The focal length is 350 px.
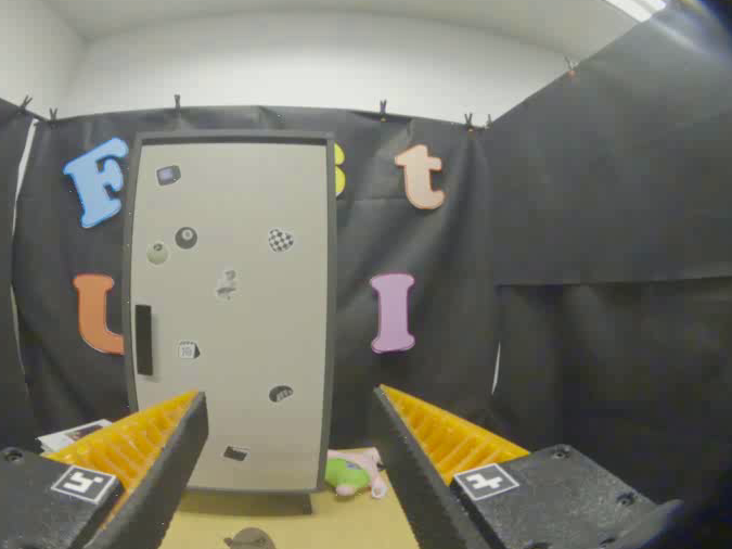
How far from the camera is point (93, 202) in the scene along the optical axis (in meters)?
0.93

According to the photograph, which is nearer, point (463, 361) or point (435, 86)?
point (463, 361)

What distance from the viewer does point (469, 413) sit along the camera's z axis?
125.7 cm

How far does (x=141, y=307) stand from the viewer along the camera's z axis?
1.703 feet

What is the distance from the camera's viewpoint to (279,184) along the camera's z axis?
0.60 m

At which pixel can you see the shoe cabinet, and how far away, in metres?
(231, 307), 0.569 metres

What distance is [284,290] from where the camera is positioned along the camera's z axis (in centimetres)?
59.7

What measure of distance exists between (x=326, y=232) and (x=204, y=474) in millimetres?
610

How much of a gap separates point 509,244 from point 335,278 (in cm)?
84.9

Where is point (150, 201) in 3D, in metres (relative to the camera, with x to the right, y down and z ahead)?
(-0.383, -0.152, 0.530)

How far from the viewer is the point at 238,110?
45.13 inches

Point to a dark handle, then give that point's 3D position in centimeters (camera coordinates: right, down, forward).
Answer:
(143, 340), at (-38.4, 14.2, 51.8)

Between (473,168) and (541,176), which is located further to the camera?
(473,168)

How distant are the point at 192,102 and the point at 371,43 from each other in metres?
1.29

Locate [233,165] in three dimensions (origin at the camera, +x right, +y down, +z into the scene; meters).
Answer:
(-0.234, -0.230, 0.577)

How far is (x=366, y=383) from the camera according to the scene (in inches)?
46.57

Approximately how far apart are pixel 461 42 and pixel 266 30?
1.36 meters

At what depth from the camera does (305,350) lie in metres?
0.60
